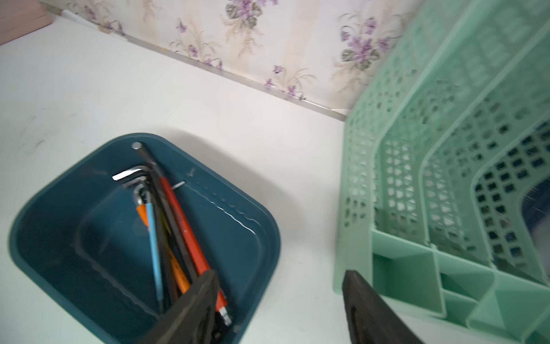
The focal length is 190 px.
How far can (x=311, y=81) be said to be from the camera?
17.86 inches

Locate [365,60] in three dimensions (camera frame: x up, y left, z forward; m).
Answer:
(0.211, -0.186, 0.397)

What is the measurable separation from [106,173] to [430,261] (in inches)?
16.69

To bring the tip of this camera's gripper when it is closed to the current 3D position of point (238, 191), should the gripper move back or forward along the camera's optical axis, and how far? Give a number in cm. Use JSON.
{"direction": "forward", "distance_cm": 14.9}

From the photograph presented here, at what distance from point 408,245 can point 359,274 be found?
0.198 metres

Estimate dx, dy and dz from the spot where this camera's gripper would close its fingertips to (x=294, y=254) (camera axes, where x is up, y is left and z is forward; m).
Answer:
(-0.063, -0.027, 0.187)

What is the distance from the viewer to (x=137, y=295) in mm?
225

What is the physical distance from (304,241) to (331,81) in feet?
1.113

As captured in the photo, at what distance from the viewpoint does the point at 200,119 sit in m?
0.361

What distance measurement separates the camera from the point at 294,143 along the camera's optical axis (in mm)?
380

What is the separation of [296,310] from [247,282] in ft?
0.236

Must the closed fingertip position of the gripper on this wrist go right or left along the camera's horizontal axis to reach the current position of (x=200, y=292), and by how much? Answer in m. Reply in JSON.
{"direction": "left", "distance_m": 0.032}

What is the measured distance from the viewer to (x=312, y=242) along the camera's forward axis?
295 millimetres

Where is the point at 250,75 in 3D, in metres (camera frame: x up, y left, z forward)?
(0.216, 0.061, 0.470)

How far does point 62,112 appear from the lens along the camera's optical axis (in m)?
0.312

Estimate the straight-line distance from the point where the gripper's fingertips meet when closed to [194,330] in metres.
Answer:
0.039

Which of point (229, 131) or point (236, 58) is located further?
point (236, 58)

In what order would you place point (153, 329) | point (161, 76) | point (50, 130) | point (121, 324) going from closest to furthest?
point (153, 329)
point (121, 324)
point (50, 130)
point (161, 76)

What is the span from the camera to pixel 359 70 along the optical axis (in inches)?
16.30

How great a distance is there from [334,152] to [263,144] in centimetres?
14.6

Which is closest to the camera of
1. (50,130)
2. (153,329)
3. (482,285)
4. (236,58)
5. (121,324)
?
(153,329)

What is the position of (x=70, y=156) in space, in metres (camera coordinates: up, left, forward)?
(0.021, 0.303, 0.285)

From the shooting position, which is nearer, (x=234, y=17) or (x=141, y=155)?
(x=141, y=155)

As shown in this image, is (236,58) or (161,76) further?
(236,58)

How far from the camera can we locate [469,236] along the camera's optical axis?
264 mm

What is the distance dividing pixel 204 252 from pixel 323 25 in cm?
42.1

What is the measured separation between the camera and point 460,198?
29.2 centimetres
